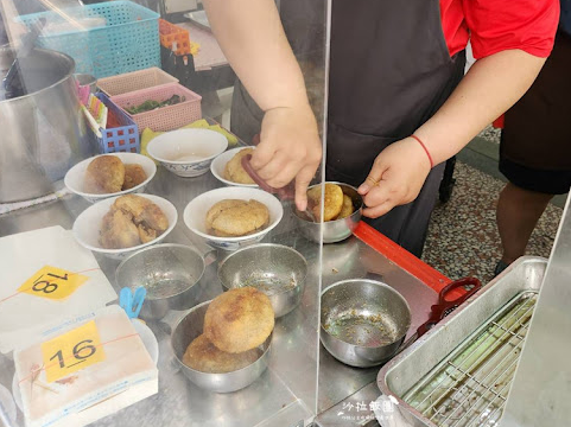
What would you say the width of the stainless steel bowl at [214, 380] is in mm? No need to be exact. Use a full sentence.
The true width of the stainless steel bowl at [214, 380] is 105 mm.
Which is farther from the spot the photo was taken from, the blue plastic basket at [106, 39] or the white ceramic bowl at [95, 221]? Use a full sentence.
Of the blue plastic basket at [106, 39] and the white ceramic bowl at [95, 221], the more distant from the viewpoint is the blue plastic basket.
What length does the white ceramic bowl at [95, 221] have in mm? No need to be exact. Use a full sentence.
From one end to the other, the white ceramic bowl at [95, 221] is roughly 140 mm.
